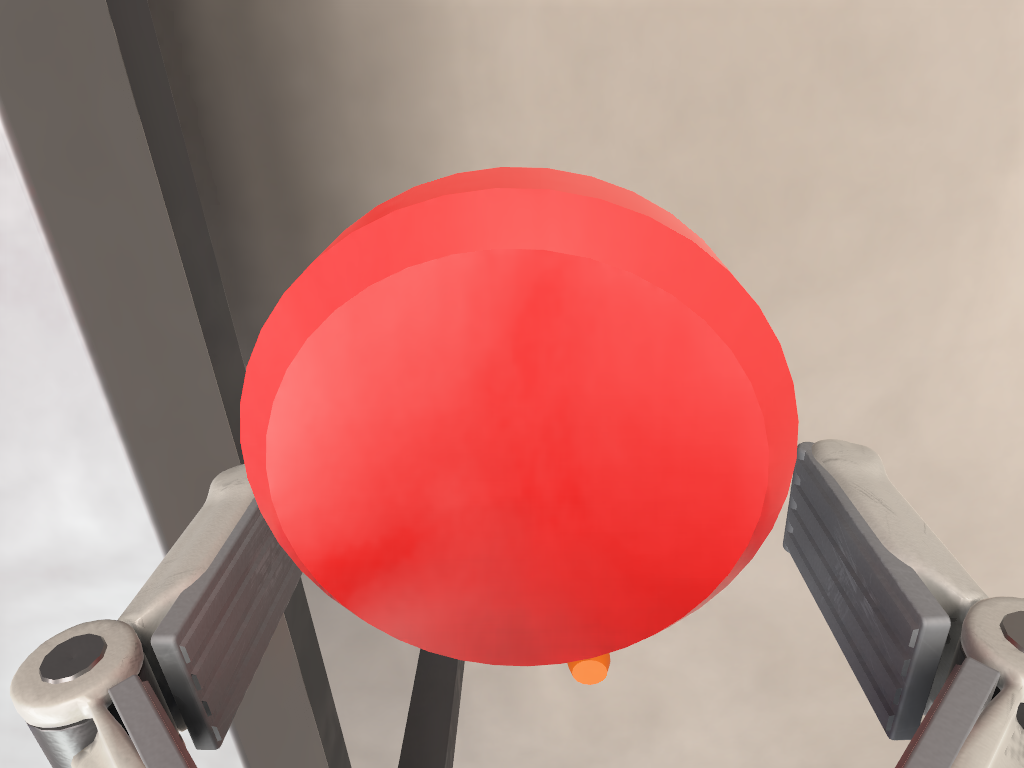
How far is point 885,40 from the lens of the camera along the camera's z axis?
754 millimetres

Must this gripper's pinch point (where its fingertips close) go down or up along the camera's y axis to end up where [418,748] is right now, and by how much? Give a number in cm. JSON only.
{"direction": "down", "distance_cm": 40.7}

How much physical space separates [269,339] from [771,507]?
0.209 ft

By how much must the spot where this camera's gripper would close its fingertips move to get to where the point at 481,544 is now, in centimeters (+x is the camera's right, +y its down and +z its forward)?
(-0.9, -0.3, -4.9)

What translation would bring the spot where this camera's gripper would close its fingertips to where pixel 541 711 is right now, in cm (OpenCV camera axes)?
(5.0, 59.7, 114.5)

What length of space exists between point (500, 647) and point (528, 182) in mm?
62

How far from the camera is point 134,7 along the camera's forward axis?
8.99 inches

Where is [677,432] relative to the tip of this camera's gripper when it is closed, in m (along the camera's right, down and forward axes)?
(0.013, -0.018, -0.057)

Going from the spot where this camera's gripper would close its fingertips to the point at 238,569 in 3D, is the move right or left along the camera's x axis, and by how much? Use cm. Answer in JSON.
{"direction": "left", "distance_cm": 5.0}

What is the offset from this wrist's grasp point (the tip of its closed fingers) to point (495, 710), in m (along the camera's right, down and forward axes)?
(-0.037, 0.597, 1.148)

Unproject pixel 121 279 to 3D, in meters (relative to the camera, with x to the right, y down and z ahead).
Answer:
(-0.097, -0.026, 0.167)

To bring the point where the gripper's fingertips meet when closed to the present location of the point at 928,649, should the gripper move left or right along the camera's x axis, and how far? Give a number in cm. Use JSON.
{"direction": "right", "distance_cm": 4.9}

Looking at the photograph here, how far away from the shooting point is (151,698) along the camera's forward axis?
3.39 inches

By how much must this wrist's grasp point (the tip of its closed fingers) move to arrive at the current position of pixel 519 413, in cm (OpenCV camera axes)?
(-0.5, -2.0, -5.8)

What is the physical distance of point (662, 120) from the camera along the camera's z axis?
0.799 m

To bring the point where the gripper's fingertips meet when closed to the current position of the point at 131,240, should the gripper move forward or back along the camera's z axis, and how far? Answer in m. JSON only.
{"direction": "forward", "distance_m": 0.038}

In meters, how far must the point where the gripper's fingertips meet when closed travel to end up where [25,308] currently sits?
0.122

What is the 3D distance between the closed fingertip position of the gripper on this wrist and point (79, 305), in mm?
112

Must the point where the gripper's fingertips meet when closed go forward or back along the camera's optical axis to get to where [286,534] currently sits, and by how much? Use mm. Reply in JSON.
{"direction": "back", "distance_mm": 49}

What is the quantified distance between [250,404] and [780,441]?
0.063m
